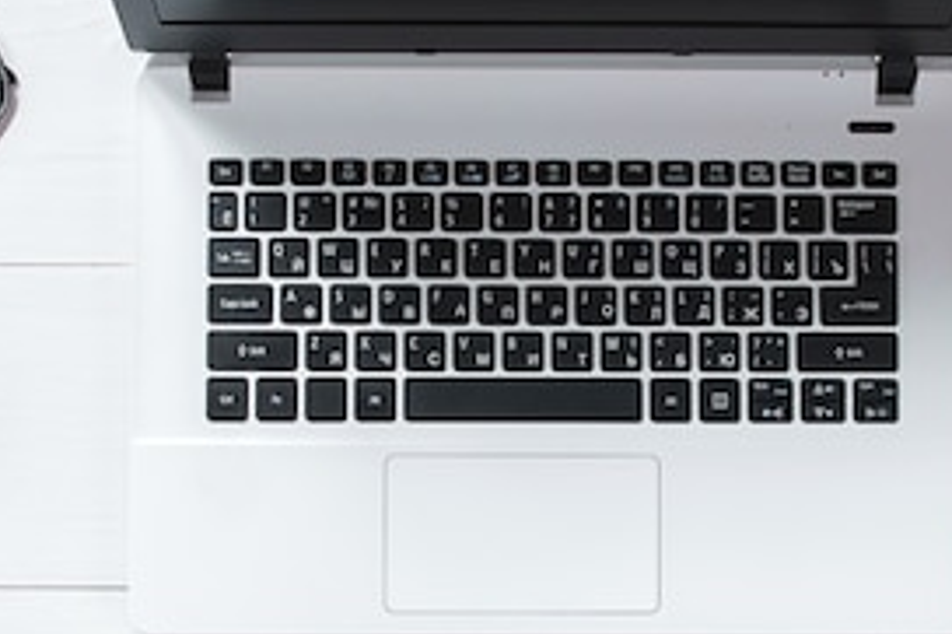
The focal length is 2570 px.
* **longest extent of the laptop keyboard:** 10.2 inches
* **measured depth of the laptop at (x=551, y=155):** 38.6 inches
